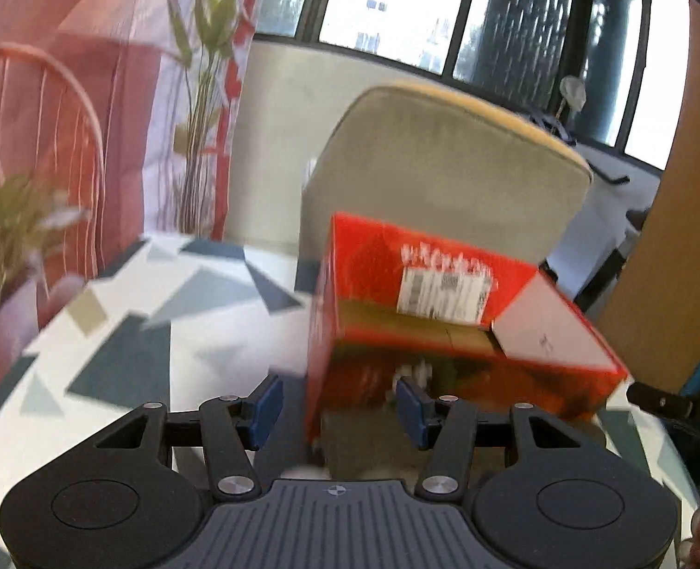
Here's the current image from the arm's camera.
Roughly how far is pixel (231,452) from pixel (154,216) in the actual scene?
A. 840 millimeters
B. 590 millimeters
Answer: B
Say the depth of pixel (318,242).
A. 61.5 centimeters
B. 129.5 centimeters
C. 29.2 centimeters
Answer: A
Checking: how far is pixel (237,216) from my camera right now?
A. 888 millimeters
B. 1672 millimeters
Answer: B
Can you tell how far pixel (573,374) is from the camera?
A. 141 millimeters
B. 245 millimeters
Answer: B
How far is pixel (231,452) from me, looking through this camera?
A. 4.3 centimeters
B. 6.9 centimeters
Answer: B
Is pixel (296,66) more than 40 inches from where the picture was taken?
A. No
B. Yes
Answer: B
